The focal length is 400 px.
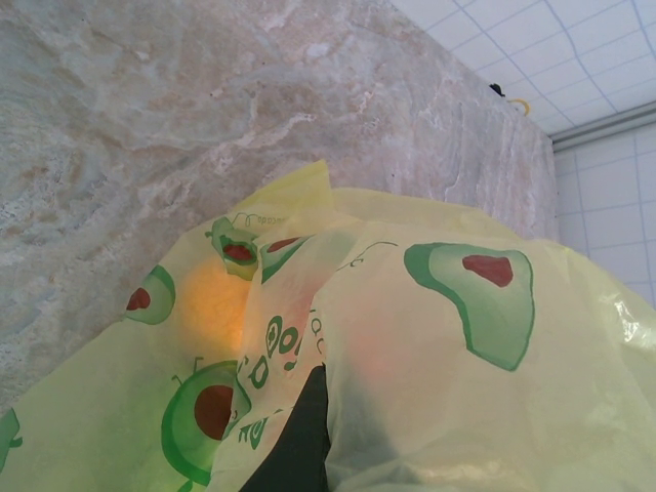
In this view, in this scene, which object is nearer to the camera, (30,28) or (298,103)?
(30,28)

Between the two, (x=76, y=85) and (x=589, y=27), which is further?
(x=589, y=27)

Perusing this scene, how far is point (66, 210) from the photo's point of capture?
0.22 m

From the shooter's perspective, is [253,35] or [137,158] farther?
[253,35]

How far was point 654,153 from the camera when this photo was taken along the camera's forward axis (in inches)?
27.93

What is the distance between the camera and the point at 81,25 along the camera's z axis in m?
0.24

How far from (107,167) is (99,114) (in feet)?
0.11

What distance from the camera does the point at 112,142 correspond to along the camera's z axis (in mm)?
244

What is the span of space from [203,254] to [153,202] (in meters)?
0.05

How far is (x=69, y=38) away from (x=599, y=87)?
0.76 metres

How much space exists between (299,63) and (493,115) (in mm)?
387

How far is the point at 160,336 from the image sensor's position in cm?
21.6

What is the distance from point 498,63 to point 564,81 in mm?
132

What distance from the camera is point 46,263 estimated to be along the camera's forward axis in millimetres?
213

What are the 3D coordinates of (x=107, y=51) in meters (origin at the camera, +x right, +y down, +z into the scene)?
(-0.138, -0.123, 0.250)

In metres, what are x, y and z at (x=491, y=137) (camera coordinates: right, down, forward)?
(0.249, -0.166, 0.603)

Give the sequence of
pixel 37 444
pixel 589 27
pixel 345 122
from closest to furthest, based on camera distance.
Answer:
1. pixel 37 444
2. pixel 345 122
3. pixel 589 27

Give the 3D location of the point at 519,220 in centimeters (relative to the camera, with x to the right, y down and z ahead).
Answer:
(30.1, -4.2, 62.5)

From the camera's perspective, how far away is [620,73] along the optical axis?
631 millimetres

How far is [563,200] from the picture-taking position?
80.4 centimetres

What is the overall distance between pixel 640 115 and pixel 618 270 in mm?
281

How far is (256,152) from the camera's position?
1.033ft

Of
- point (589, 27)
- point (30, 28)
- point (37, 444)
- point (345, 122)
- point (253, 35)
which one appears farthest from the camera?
point (589, 27)
